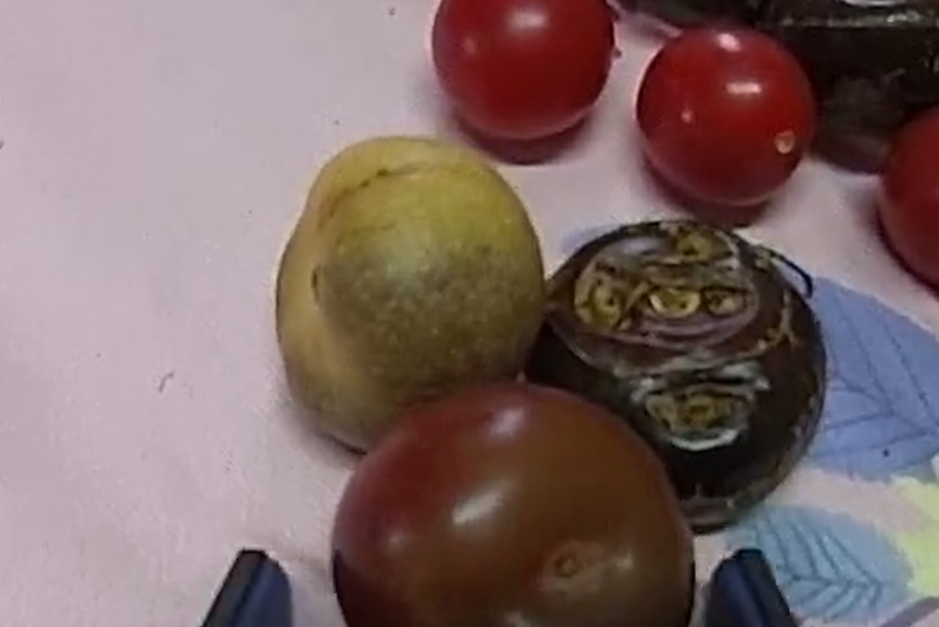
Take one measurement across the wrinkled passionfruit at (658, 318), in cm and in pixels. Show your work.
True size ≈ 4.1 cm
Edge pixels: (579, 246), (805, 452)
Apparent size = √((805 - 579)² + (452 - 246)²) = 306 px
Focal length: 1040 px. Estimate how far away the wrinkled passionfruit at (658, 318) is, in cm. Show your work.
Distance from the camera = focal length × true size / apparent size = 1040 × 4.1 / 306 = 13.9 cm
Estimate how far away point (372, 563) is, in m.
0.100
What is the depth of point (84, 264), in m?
0.157
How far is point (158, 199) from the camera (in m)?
0.166
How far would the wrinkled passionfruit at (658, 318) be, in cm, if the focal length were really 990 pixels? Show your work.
Distance from the camera = focal length × true size / apparent size = 990 × 4.1 / 306 = 13.3 cm
